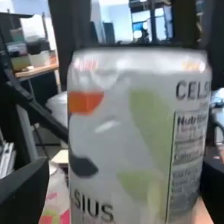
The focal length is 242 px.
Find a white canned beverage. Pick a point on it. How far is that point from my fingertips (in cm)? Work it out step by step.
Where the fingertips would meet: at (125, 166), depth ≈ 10.9 cm
White canned beverage: at (135, 153), depth ≈ 8.0 cm
Forward = object depth - fingertip depth = 8.0 - 10.9 = -2.9 cm
Right of the fingertips ≈ 0.0 cm
Down from the fingertips ≈ -0.9 cm
Distance = √(forward² + right² + down²) = √((-2.9)² + 0.0² + (-0.9)²) = 3.0 cm
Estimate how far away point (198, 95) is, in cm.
7.9
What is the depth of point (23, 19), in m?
2.555
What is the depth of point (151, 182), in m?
0.082
